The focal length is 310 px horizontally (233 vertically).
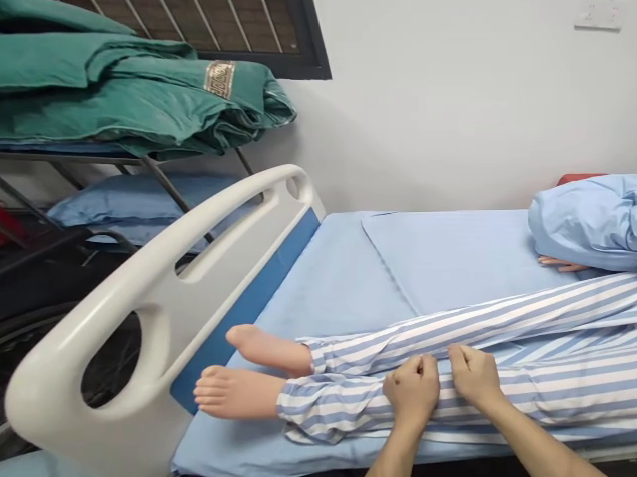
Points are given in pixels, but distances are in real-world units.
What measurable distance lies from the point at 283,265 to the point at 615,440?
0.847 m

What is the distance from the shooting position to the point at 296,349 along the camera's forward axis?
1.781 feet

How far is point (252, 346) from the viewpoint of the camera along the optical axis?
51.6 cm

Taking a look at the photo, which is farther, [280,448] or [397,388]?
[280,448]

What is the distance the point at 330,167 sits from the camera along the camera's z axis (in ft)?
5.311

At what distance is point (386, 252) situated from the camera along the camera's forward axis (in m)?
0.893

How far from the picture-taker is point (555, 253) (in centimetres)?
64.5

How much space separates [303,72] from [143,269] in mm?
1163

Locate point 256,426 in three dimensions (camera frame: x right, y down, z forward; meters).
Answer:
(-0.087, 0.368, 0.525)

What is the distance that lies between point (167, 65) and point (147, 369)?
3.374 ft

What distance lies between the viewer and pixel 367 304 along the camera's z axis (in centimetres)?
72.4

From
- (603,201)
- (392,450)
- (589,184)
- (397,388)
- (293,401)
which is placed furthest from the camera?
(589,184)

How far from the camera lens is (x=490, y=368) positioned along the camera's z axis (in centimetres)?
35.4

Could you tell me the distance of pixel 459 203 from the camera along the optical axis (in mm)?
1490

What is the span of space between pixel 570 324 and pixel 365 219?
77.7cm

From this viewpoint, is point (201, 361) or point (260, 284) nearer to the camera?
point (201, 361)

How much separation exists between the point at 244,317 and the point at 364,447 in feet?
1.303

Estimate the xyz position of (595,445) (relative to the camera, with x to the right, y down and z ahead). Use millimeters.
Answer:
(411, 445, 343)

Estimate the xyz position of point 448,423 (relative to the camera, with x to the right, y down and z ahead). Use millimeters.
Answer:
(165, 347, 389)

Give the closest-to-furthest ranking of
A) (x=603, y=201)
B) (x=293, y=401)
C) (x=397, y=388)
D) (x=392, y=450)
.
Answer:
(x=392, y=450) → (x=397, y=388) → (x=293, y=401) → (x=603, y=201)

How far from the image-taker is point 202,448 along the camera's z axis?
0.534 metres

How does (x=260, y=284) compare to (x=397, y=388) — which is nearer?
(x=397, y=388)

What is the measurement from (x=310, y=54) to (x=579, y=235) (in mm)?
1257
